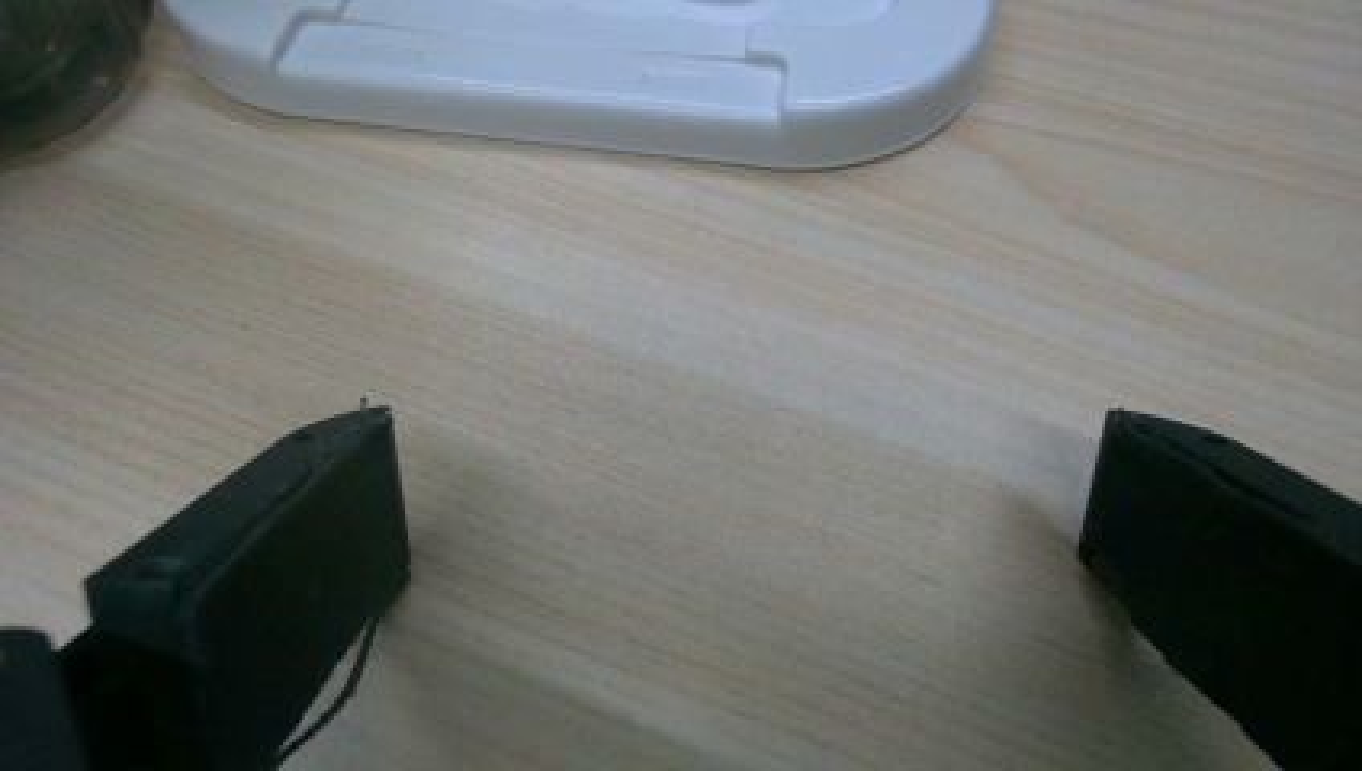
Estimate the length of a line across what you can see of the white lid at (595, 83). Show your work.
Actual size ≈ 14.6 cm
Edge pixels: (216, 83), (974, 83)
Apparent size = 974 - 216 = 758 px
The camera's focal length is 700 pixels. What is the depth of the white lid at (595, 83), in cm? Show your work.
Distance from the camera = focal length · actual size / apparent size = 700 · 14.6 / 758 = 13.5 cm
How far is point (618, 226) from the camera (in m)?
0.124
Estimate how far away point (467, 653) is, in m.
0.092
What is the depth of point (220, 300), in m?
0.118
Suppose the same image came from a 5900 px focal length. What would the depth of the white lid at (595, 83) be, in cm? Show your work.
Distance from the camera = focal length · actual size / apparent size = 5900 · 14.6 / 758 = 113.6 cm
